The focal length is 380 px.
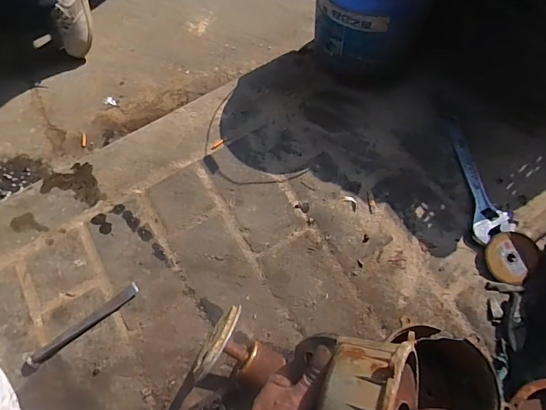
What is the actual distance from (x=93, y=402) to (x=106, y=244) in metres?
0.267

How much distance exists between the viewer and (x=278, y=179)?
0.758 meters

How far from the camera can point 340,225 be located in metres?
0.712

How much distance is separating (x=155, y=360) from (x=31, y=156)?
2.310 feet

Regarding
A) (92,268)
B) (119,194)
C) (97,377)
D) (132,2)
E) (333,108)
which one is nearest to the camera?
(97,377)

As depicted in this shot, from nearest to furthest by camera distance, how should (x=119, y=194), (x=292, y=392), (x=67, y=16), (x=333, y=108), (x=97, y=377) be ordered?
(x=292, y=392), (x=97, y=377), (x=119, y=194), (x=333, y=108), (x=67, y=16)

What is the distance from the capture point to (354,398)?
29.3cm

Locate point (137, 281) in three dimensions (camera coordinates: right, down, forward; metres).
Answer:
(-0.246, 0.139, 0.674)

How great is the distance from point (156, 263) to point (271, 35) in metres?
0.834

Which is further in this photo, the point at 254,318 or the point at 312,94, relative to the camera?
the point at 312,94

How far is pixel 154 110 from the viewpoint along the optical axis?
1.066 metres

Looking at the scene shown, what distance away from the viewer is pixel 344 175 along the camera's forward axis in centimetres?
76.4

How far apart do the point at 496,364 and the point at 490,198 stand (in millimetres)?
305

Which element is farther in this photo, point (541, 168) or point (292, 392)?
point (541, 168)

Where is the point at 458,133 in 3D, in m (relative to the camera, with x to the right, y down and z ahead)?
(0.387, -0.150, 0.804)

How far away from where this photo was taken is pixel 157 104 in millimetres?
1069

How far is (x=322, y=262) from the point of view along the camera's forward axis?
68.8 centimetres

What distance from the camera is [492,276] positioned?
0.664 m

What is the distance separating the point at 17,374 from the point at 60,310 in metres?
0.115

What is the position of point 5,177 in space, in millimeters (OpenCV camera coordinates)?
(-705, -71, 969)

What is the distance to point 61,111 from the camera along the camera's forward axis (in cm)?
106.2

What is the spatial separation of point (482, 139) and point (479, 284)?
1.020 ft

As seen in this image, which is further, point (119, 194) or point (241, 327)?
point (119, 194)
